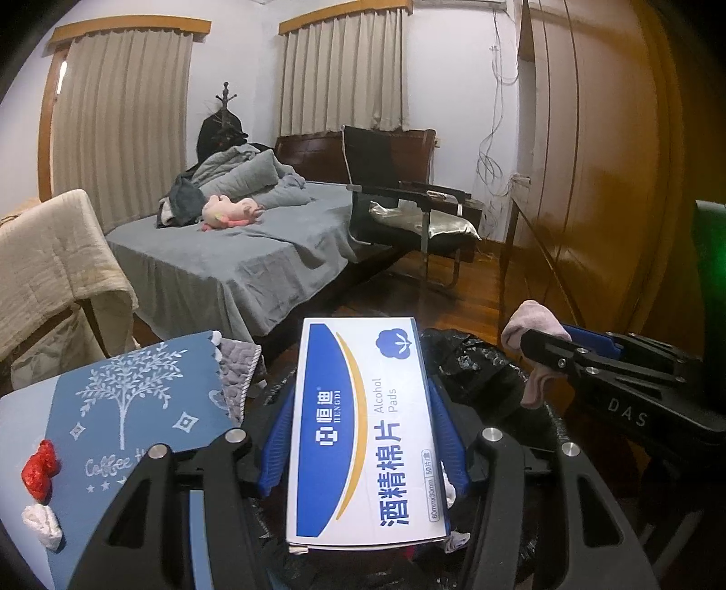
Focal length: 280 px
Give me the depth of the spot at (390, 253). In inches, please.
approx. 72.0 inches

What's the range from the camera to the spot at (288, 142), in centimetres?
approx. 256.3 centimetres

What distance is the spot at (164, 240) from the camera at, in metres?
approx. 1.038 metres

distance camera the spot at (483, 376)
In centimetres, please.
approx. 31.5 centimetres

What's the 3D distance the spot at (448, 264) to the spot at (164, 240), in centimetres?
approx. 185.9 centimetres

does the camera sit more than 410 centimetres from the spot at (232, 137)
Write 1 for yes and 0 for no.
0

